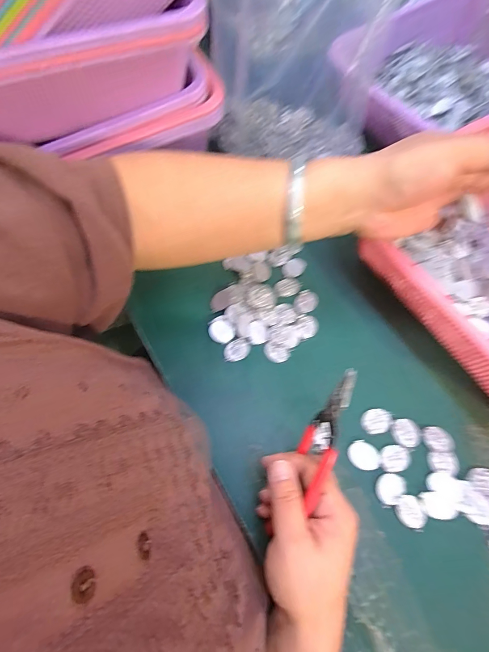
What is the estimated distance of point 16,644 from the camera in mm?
126

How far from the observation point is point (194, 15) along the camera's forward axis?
0.293m

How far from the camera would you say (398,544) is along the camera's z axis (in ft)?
0.939

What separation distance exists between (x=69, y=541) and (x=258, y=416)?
7.93 inches

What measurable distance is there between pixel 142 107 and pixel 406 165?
272 millimetres

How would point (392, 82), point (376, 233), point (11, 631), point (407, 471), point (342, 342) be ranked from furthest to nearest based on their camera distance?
point (392, 82) → point (342, 342) → point (407, 471) → point (376, 233) → point (11, 631)

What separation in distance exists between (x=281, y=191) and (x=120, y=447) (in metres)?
0.198

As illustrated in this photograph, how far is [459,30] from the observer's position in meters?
0.546

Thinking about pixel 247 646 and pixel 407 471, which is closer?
pixel 247 646

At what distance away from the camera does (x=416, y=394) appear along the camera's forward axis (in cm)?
33.7

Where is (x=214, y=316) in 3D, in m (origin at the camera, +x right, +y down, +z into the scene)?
(-0.034, -0.011, 0.365)

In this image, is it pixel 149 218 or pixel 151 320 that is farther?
pixel 151 320

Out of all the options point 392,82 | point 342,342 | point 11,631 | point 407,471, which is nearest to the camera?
point 11,631

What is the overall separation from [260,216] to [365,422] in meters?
0.216

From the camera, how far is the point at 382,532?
288 millimetres

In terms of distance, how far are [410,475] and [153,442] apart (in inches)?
9.23

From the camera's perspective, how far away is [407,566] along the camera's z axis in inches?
11.04

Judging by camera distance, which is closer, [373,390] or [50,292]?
[50,292]

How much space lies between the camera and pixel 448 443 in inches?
12.47

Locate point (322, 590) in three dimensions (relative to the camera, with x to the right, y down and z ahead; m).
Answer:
(0.048, 0.166, 0.211)

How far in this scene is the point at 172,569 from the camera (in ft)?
0.606

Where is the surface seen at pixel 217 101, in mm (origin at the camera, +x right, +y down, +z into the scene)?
(-31, -251, 375)

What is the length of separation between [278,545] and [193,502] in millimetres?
62
